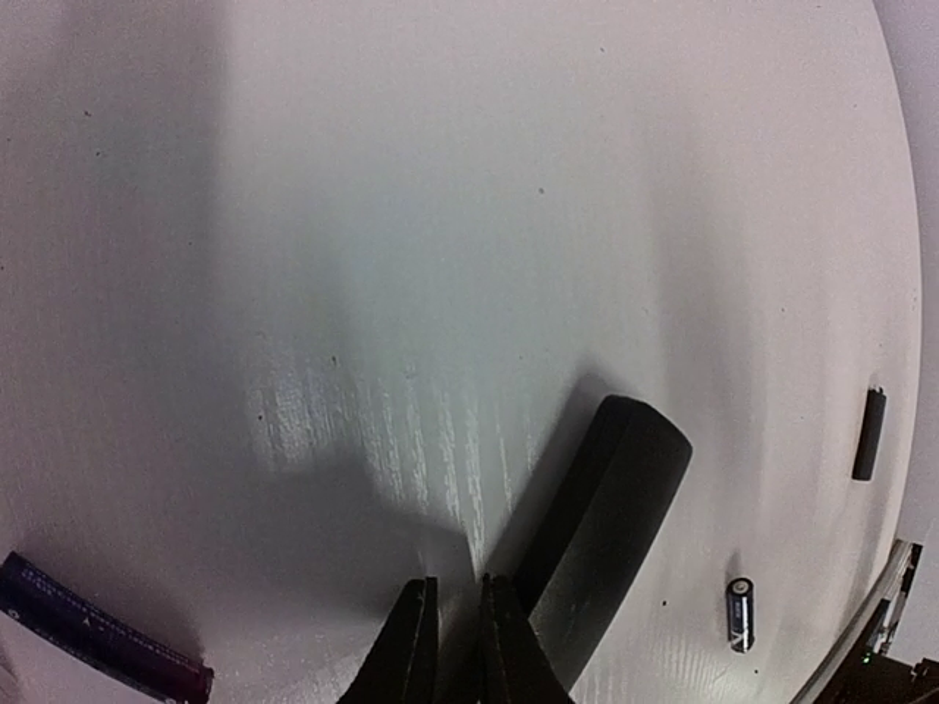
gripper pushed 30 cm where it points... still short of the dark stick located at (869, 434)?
no
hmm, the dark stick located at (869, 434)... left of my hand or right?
right
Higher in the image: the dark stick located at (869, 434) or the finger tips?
the dark stick located at (869, 434)
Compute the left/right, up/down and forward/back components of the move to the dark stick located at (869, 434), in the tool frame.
25.6 cm right, then 6.3 cm down, then 12.6 cm forward
